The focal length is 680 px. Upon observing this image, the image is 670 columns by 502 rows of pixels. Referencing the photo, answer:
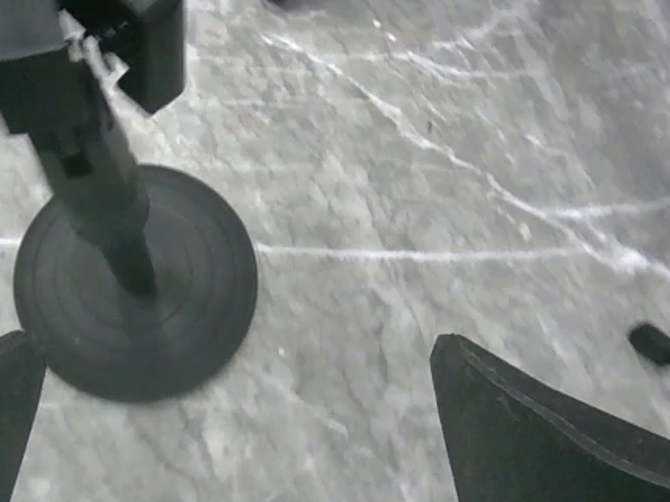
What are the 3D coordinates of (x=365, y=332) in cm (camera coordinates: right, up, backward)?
(1.3, -3.8, -32.3)

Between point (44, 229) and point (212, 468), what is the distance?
0.131 m

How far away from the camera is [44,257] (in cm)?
29.2

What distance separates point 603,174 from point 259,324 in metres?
0.195

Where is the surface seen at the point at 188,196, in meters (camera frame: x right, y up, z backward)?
(-0.069, 0.025, -0.311)

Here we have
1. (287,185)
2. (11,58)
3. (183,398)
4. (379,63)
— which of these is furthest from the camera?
(379,63)

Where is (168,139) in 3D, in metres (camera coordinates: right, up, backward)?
(-0.082, 0.054, -0.327)

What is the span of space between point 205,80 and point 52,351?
15.2 centimetres

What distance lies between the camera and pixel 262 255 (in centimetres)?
32.3

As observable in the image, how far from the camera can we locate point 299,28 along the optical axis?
35.5cm

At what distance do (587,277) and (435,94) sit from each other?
119 millimetres

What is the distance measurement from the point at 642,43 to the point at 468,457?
1.106 ft

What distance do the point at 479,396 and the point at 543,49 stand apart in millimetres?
304

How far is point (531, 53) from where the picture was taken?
0.377m

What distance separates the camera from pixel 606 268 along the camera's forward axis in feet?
1.164

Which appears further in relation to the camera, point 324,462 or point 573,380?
point 573,380

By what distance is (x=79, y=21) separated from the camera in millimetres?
110

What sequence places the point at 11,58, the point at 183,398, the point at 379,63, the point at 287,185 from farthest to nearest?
the point at 379,63 → the point at 287,185 → the point at 183,398 → the point at 11,58

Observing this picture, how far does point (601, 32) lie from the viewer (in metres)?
0.388

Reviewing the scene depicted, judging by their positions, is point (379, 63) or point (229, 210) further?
point (379, 63)

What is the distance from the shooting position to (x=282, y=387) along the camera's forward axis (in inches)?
12.19

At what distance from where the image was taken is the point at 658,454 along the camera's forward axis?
0.085 meters

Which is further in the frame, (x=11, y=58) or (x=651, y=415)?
(x=651, y=415)
